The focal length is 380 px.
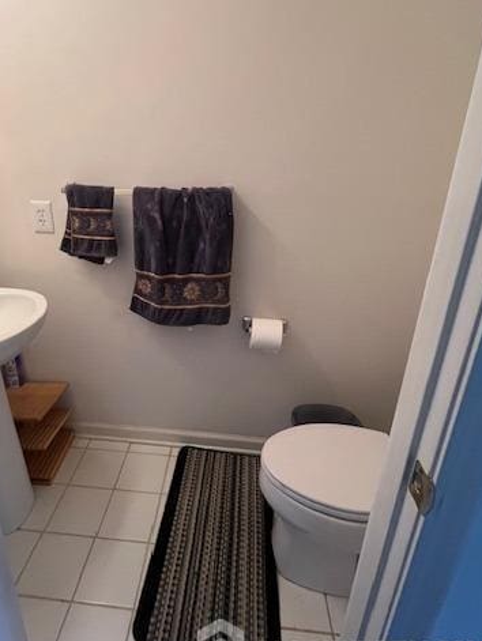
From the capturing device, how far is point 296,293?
1479 mm

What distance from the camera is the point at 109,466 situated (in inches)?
66.2

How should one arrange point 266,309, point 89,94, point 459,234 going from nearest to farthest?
1. point 459,234
2. point 89,94
3. point 266,309

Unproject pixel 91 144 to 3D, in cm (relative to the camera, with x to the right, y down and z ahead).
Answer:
(-54, -63, 125)

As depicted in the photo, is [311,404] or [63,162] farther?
[311,404]

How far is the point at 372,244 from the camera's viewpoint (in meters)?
1.39

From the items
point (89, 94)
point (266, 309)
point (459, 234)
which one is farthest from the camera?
point (266, 309)

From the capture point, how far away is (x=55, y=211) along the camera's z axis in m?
1.36

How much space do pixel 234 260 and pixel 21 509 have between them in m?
1.23

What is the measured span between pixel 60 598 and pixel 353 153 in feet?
5.60

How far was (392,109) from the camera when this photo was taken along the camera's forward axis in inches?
46.9

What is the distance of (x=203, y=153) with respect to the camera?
1.26 metres

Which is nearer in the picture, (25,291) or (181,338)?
(25,291)

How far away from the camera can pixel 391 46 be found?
112 centimetres

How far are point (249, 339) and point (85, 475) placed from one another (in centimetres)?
92

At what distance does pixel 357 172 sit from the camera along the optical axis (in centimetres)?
128

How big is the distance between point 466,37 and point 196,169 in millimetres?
898

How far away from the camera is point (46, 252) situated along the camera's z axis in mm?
1436

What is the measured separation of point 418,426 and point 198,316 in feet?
3.30

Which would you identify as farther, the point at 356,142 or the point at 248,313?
the point at 248,313

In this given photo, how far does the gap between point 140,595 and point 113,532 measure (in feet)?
0.80

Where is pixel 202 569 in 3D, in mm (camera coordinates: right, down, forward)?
(-137, 809, 1321)

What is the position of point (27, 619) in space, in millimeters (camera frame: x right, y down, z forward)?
(-638, 880, 1157)
